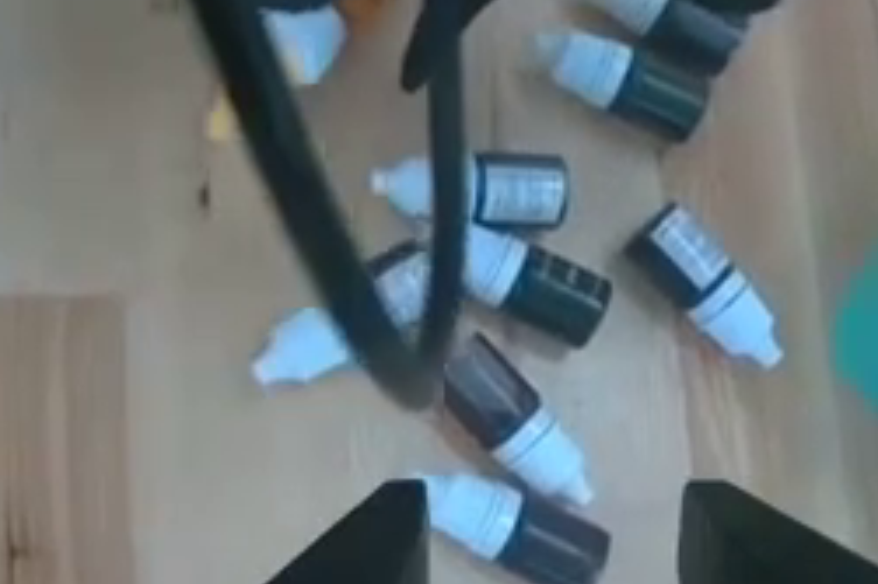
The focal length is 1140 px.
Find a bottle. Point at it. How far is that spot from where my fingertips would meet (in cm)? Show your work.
Where the fingertips would meet: pixel (557, 521), depth ≈ 10.9 cm
Bottle: pixel (508, 529), depth ≈ 26.0 cm
Ahead = object depth - fingertip depth = 26.0 - 10.9 = 15.1 cm
Right of the fingertips ≈ 0.4 cm
Down from the fingertips ≈ 2.8 cm
Distance = √(ahead² + right² + down²) = √(15.1² + 0.4² + 2.8²) = 15.4 cm
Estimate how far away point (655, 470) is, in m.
0.289
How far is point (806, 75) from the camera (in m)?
0.328
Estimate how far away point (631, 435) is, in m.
0.290
